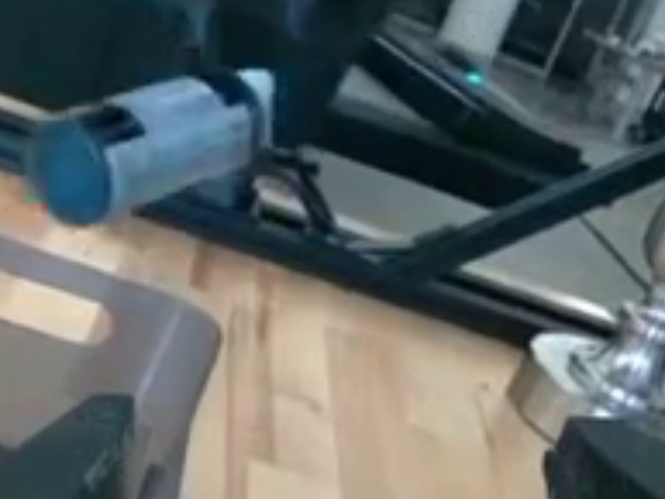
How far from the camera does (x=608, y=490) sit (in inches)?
3.61

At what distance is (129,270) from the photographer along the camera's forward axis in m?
0.57

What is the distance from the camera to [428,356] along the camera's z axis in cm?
62.3

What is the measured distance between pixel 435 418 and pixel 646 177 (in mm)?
292

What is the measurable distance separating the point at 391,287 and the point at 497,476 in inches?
8.44

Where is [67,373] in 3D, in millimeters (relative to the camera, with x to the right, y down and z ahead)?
(-99, 46, 409)

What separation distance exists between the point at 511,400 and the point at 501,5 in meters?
3.18

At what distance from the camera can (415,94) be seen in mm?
1029

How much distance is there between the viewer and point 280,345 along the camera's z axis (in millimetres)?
558

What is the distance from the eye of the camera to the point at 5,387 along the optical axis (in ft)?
1.32

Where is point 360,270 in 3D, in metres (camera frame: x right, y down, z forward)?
(0.016, 0.013, 0.714)

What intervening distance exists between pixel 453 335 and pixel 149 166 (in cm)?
35.5

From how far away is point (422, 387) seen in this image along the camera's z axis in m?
0.58

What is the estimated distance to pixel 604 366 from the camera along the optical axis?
0.66 m

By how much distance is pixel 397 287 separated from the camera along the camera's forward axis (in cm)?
72.0

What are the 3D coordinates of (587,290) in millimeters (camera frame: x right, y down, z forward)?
(176, 29, 793)
